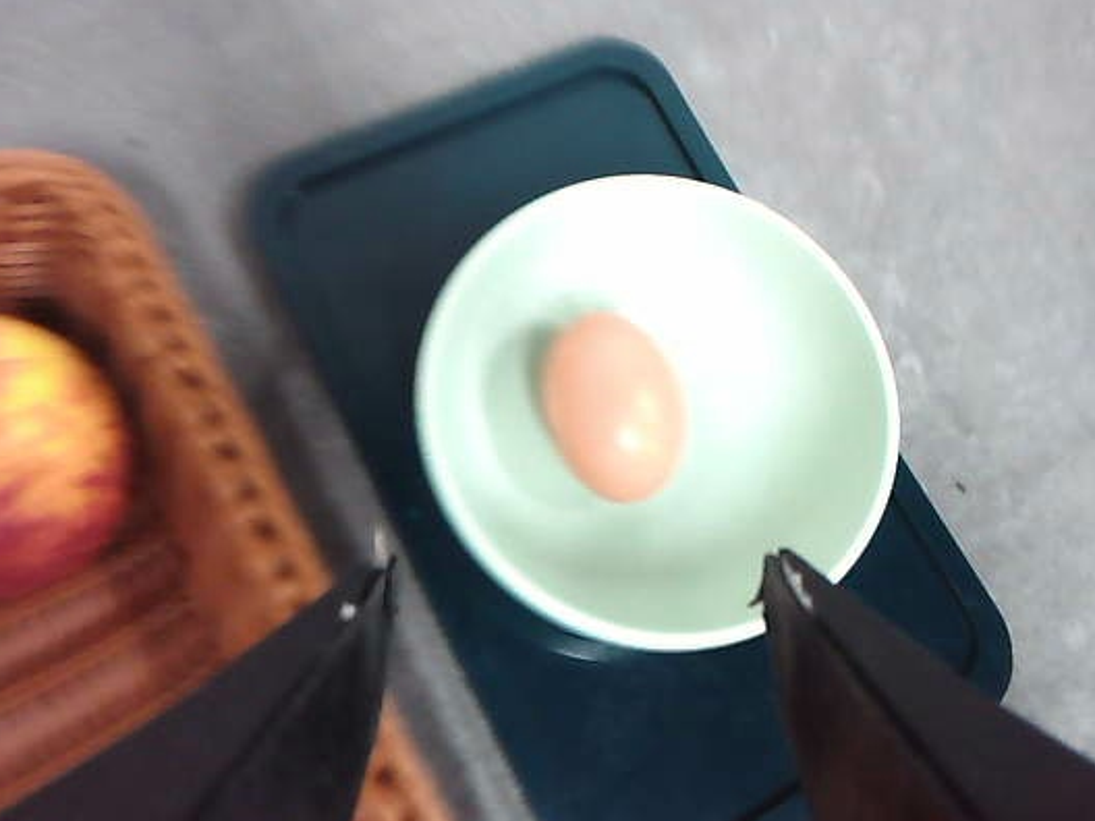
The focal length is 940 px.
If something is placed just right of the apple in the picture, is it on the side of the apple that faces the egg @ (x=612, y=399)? Yes
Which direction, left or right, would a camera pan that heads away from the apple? Right
